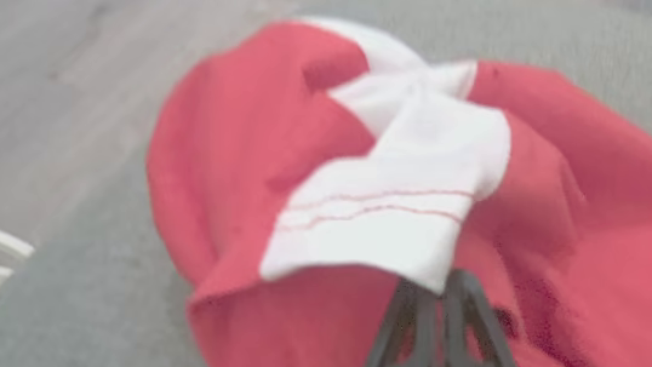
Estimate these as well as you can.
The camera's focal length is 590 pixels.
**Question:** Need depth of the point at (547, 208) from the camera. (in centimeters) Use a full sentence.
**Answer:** The point at (547, 208) has a depth from the camera of 12.9 centimeters.

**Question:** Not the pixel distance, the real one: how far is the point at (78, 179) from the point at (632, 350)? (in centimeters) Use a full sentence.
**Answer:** A straight line from the point at (78, 179) to the point at (632, 350) would be 70.3 centimeters long.

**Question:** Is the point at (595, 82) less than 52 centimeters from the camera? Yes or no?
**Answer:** Yes.

